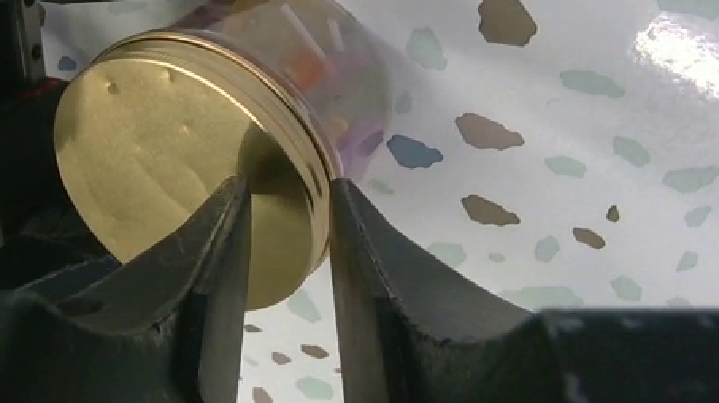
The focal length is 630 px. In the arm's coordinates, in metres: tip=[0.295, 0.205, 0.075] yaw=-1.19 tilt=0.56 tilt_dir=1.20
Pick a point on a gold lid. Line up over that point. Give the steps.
Gold lid: at (170, 116)
Where the gripper would land: (340, 122)
Gap right in the picture ≈ -0.030 m
Gap up in the picture ≈ 0.015 m
Picture right, in the arm's axes = (cos(yaw), sin(yaw)) = (cos(-1.19), sin(-1.19)) = (0.372, -0.928)
Picture up, in the arm's axes = (-sin(yaw), cos(yaw)) = (0.928, 0.372)
Move = gap right × picture right + gap up × picture up = -0.030 × (0.372, -0.928) + 0.015 × (0.928, 0.372) = (0.003, 0.033) m
Target = tip + move = (0.295, 0.205) + (0.003, 0.033) = (0.298, 0.238) m
Distance to move = √(0.003² + 0.033²) = 0.033 m
Lined up before the move (within 0.02 m)? 0.033 ≥ 0.02, so no
